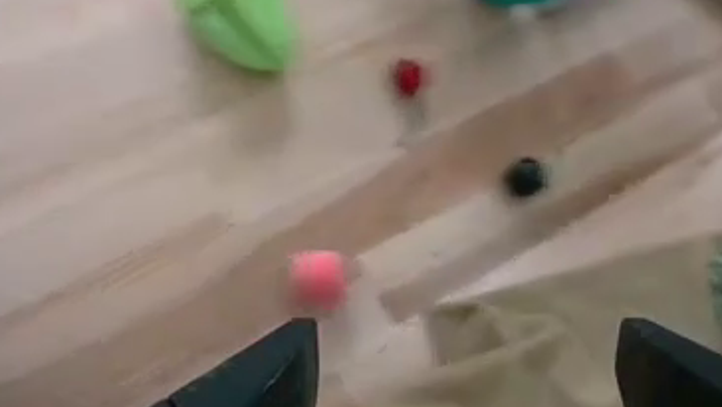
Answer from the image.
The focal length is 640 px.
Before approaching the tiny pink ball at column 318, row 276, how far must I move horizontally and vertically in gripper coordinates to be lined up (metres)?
Go 0.062 metres to the left and 0.069 metres down.
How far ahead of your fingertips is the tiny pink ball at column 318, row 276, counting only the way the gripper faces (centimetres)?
About 19.4 centimetres.
